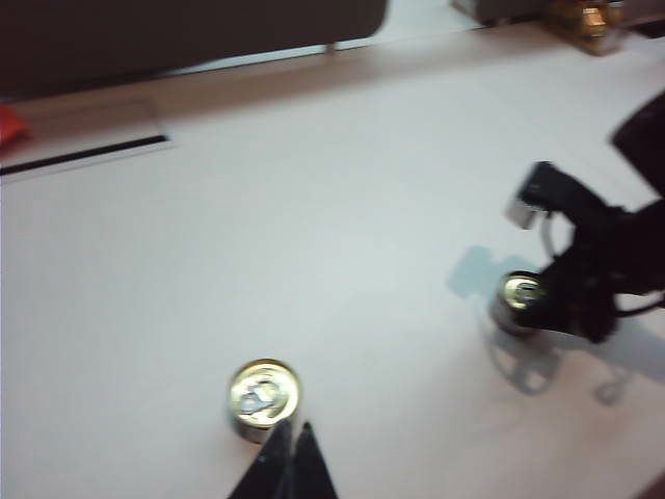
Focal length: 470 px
- please estimate depth for point [579, 93]
(Unit: centimeters) Reply in plain English.
- The camera is separated from point [579, 93] by 82.6 centimetres.
- I'd like the distance from the camera to point [456, 316]. (Unit: centimeters) Reply in plain English.
- Point [456, 316] has a depth from the camera of 47.4 centimetres.
- Straight-line distance, point [116, 102] to point [370, 181] (centimeters)? Reply in plain English.
- Measured point to point, point [116, 102] and point [370, 181] are 35.7 centimetres apart.
- Say the depth of point [116, 102]. (Unit: centimeters) Reply in plain English.
- The camera sees point [116, 102] at a depth of 63.4 centimetres.
- i need the depth for point [278, 103]
(Unit: centimeters) Reply in plain English.
- The distance between the lens and point [278, 103] is 68.5 centimetres.
- How far away from the viewer does point [370, 181] sit (centimeters)? Reply in plain English.
- The camera is separated from point [370, 181] by 59.7 centimetres.
